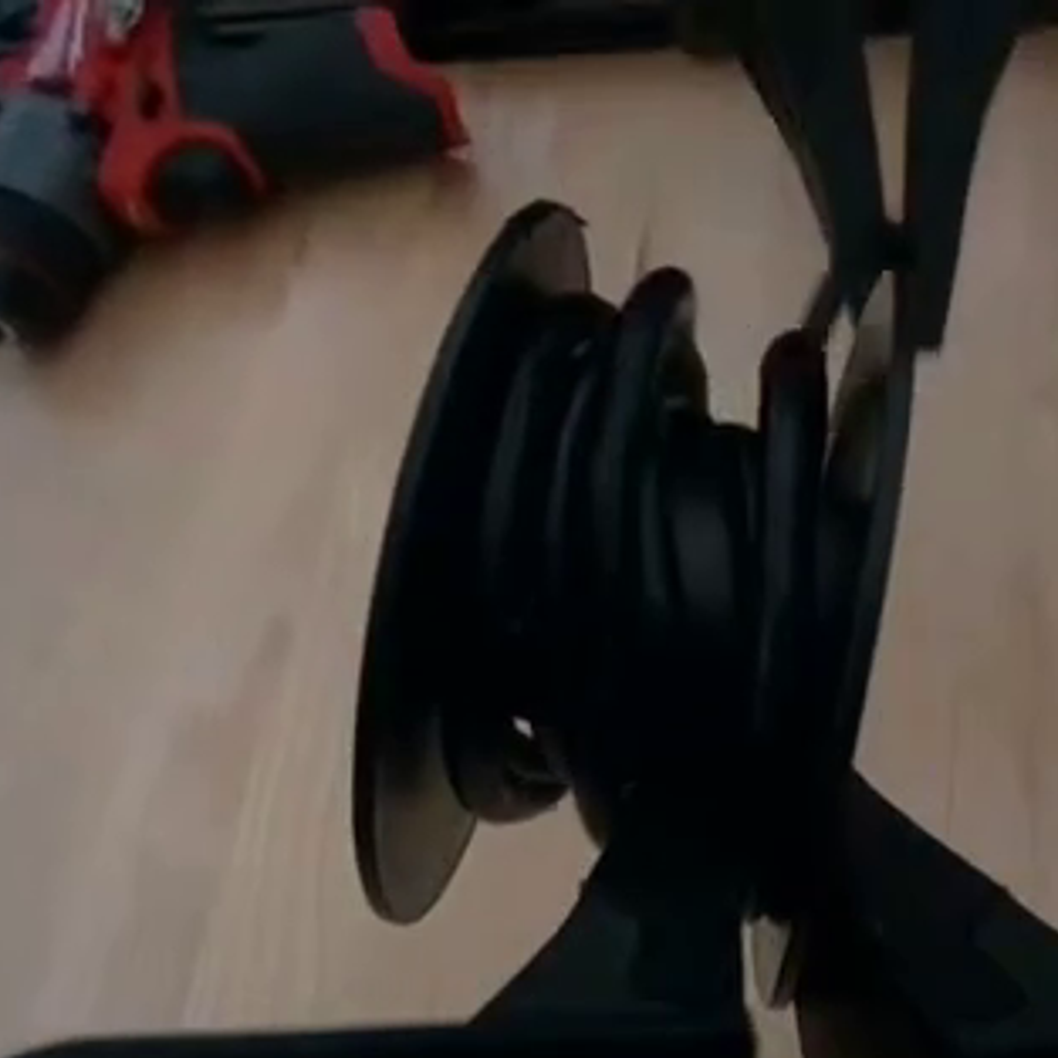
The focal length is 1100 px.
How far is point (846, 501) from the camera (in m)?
0.098
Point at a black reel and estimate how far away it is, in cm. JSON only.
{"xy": [633, 545], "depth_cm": 9.8}
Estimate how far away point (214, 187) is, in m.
0.395
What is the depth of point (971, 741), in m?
0.279
